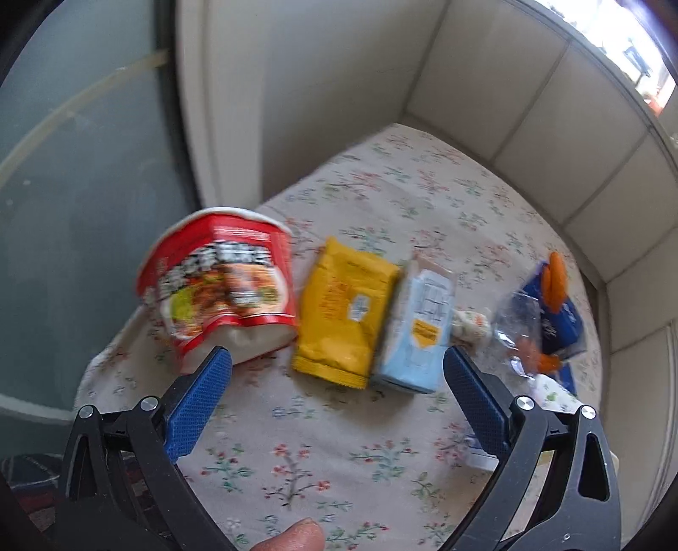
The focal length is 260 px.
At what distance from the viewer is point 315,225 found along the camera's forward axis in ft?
0.883

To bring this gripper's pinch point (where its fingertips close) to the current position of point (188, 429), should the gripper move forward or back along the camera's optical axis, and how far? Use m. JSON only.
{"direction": "back", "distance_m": 0.066}

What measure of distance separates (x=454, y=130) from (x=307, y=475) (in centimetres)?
105.8

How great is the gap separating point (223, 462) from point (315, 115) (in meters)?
0.558

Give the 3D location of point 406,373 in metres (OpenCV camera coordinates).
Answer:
(0.050, 0.071, 0.181)

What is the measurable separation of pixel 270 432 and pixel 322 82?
0.529 m

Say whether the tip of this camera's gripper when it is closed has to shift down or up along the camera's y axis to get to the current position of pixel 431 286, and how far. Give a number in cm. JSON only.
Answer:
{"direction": "up", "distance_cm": 2.7}

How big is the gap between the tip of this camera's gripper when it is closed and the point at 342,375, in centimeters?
7.4

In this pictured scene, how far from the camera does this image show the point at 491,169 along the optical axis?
821 millimetres

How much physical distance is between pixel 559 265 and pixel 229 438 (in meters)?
0.371

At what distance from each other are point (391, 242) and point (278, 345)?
0.163 m

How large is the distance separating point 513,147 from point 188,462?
3.647ft

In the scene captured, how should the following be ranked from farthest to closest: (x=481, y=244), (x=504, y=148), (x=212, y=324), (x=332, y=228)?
(x=504, y=148) → (x=481, y=244) → (x=332, y=228) → (x=212, y=324)

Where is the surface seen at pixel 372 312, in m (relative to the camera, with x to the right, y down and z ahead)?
(0.029, 0.030, 0.225)

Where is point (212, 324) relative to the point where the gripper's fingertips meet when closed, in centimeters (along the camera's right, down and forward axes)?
(-7.0, -0.9, 0.1)

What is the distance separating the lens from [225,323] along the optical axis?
132 mm

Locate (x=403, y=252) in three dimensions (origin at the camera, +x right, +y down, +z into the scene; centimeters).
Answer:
(6.9, -2.7, 27.6)

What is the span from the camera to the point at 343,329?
21.5 centimetres

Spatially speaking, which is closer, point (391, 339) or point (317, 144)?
point (391, 339)

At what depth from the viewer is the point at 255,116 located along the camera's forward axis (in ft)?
0.626

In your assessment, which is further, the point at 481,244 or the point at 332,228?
the point at 481,244

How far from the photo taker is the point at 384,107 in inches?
27.69

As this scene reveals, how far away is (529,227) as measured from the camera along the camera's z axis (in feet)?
1.159

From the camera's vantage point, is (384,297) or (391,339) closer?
(391,339)

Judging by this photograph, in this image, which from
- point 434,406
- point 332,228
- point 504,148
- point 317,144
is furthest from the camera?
point 504,148

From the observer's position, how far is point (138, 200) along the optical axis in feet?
0.492

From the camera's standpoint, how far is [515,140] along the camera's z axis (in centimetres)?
67.4
